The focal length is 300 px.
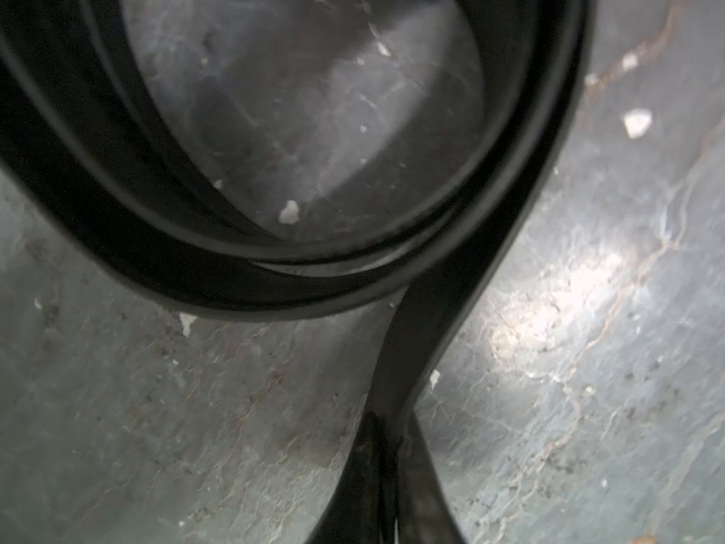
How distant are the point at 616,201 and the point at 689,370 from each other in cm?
5.5

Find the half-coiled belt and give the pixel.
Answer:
(181, 269)

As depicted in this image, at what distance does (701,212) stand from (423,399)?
3.99 inches

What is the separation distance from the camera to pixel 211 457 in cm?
12.1

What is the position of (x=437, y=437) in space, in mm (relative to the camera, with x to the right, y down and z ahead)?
(26, 53, 104)

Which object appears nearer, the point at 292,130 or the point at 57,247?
the point at 292,130

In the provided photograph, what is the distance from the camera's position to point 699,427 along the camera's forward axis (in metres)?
0.089

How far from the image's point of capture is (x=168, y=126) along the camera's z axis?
0.109 meters

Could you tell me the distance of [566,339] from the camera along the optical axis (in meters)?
0.093

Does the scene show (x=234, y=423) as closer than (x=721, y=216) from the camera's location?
No

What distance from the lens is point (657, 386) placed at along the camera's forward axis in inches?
3.53

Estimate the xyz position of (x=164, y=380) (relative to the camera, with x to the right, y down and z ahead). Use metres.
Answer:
(-0.072, 0.037, 0.121)

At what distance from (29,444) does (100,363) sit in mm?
47

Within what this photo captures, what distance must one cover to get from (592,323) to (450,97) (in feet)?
0.263

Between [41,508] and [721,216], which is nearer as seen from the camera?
[721,216]

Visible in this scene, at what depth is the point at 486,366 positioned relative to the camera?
0.323ft

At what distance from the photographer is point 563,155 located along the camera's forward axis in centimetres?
8.7

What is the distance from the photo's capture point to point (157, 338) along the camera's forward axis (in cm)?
11.9
